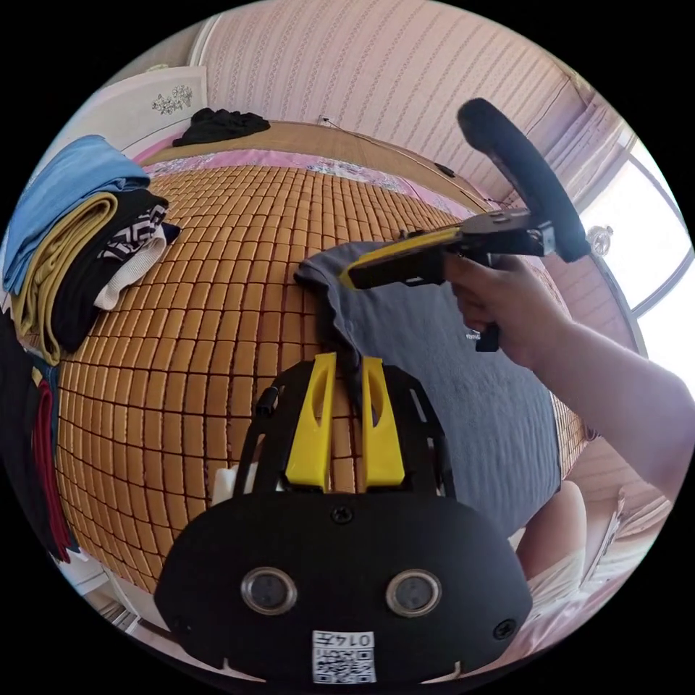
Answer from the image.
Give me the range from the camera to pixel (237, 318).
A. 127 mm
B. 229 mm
B

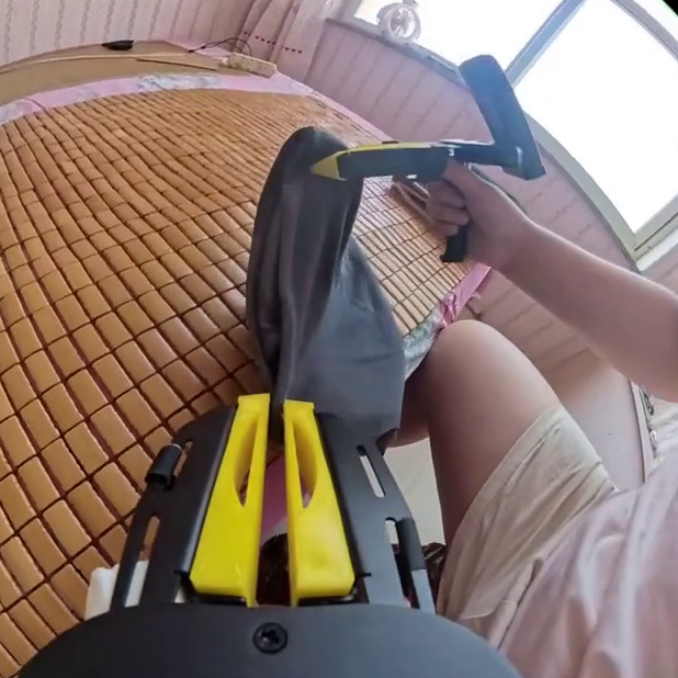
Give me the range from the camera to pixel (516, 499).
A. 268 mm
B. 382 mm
A

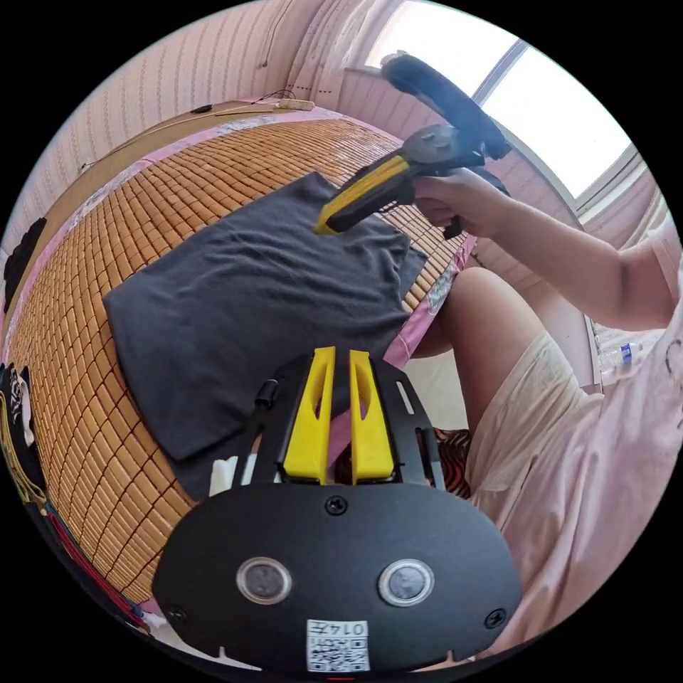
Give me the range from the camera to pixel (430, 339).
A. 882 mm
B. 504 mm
B

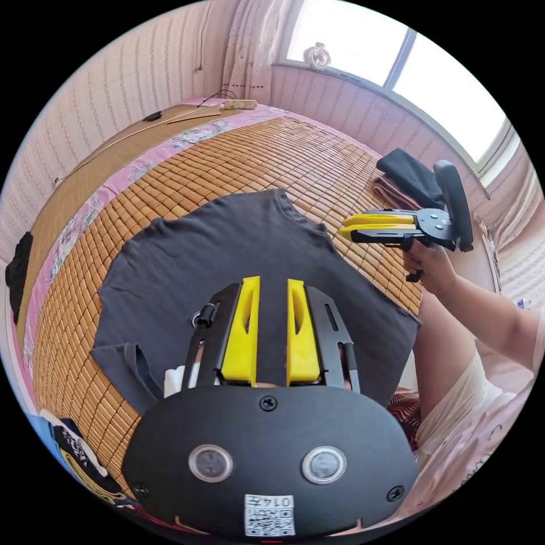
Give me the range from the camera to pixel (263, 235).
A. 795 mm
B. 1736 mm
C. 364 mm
C

